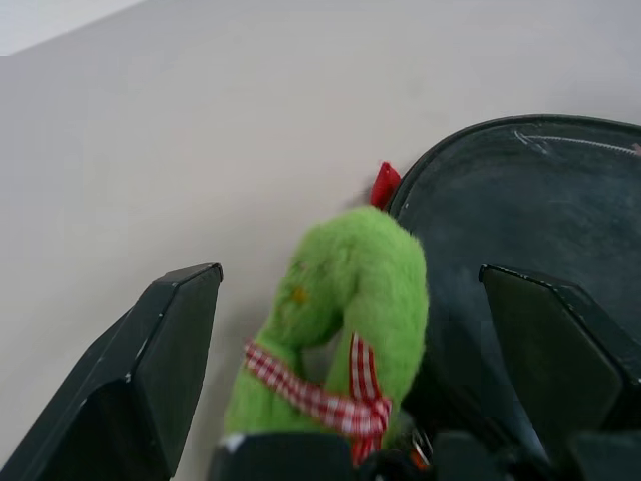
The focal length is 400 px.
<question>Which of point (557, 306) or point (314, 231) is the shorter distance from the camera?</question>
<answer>point (557, 306)</answer>
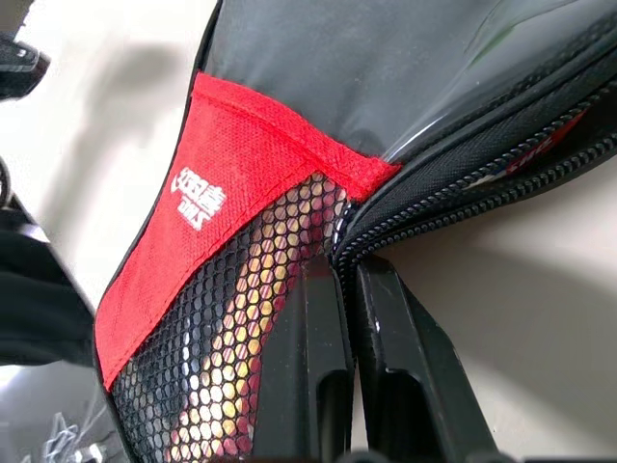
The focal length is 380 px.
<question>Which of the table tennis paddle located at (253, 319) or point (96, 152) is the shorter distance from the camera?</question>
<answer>the table tennis paddle located at (253, 319)</answer>
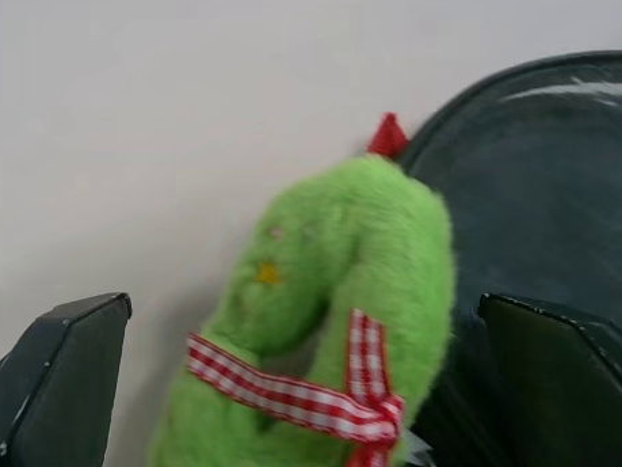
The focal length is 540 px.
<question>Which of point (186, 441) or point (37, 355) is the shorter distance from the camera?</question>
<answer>point (37, 355)</answer>
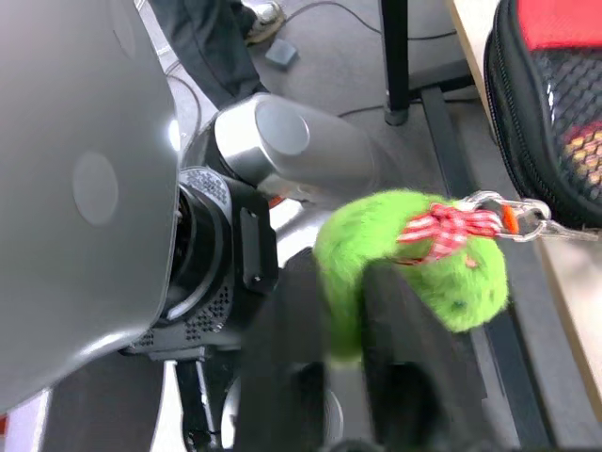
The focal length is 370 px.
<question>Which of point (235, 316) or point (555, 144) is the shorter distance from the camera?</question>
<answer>point (555, 144)</answer>
